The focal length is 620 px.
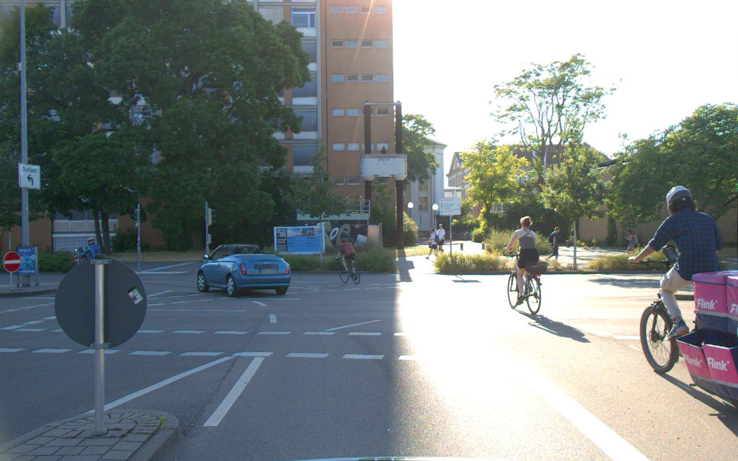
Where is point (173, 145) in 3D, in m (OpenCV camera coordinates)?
(-12.73, -4.93, 39.15)

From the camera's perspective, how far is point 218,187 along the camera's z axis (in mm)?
43266

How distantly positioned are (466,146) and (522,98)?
394 inches

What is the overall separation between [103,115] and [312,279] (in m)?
23.3

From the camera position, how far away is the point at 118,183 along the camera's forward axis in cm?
3795

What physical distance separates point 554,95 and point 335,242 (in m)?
31.8

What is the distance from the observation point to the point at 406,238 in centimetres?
5371

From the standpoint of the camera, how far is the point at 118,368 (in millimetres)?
7010

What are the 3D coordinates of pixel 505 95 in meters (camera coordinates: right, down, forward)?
(12.85, -12.29, 61.02)

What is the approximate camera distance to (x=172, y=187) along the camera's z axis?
39484 mm

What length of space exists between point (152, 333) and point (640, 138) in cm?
3314

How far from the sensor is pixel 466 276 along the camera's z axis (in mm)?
25708

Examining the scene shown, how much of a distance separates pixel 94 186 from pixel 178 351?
32.5 m

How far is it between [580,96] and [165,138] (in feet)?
132

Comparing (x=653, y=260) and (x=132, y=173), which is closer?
(x=653, y=260)

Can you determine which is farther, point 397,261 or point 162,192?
point 162,192

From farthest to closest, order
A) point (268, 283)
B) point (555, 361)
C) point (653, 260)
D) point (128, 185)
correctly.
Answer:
point (128, 185) → point (268, 283) → point (555, 361) → point (653, 260)

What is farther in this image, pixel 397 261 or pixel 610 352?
pixel 397 261

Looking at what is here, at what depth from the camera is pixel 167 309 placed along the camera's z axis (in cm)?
1334

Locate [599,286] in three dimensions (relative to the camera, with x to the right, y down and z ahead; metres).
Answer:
(6.79, 1.74, 18.83)

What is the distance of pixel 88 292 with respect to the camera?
4.20 m

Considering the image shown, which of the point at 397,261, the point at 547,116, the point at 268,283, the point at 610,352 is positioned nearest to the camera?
the point at 610,352

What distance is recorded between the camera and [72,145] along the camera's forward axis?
38155mm
